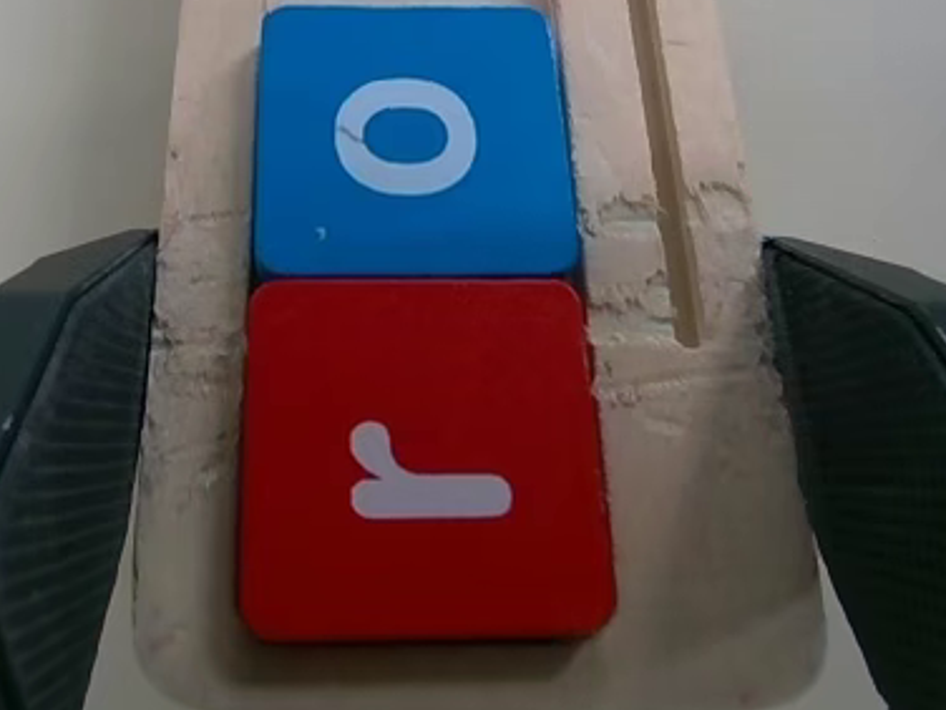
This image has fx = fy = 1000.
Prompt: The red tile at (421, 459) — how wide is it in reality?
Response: 3.0 cm.

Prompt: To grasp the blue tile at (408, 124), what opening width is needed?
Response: 3.0 cm.

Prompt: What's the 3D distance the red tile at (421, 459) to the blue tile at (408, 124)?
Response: 3.3 cm.

